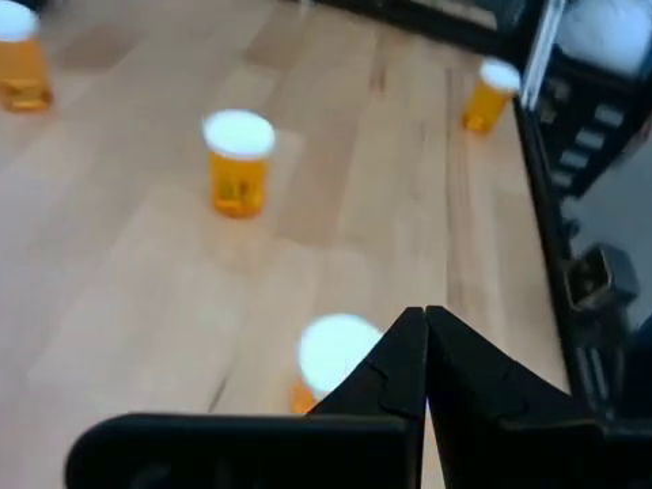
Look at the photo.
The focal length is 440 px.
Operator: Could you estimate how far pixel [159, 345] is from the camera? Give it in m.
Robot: 0.263 m.
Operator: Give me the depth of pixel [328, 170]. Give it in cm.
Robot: 39.0 cm.
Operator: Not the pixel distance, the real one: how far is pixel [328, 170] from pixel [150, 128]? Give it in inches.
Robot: 6.0 in.
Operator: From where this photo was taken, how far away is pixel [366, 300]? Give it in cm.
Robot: 30.9 cm.
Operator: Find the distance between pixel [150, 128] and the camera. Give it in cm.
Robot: 38.2 cm.
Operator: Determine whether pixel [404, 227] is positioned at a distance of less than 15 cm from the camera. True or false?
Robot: False.
